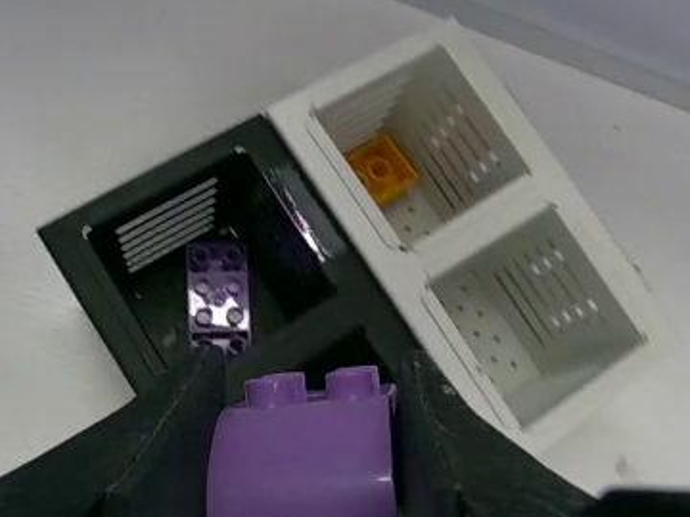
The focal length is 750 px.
1. Are the camera and the containers at (489, 119) more than 50 centimeters apart?
A. Yes
B. No
B.
2. How far away does the spot at pixel (583, 288) sit from the point where this was shot?
A. 71 centimeters
B. 35 centimeters
C. 50 centimeters
B.
3. which one closer to camera, the dark purple brick at (219, 288) or the purple lego at (299, 473)?
A. the dark purple brick
B. the purple lego
B.
4. Give me the range from the camera to the spot at pixel (108, 514).
A. 7 centimeters
B. 4 centimeters
A.
5. Guess how far the spot at pixel (91, 472) is from the lens.
A. 14 centimeters
B. 8 centimeters
C. 25 centimeters
B.
6. Estimate how far from the lens the spot at pixel (114, 383) is.
A. 21 centimeters
B. 41 centimeters
B.
7. Estimate the distance from the camera to the spot at pixel (643, 215).
A. 27 centimeters
B. 50 centimeters
B.
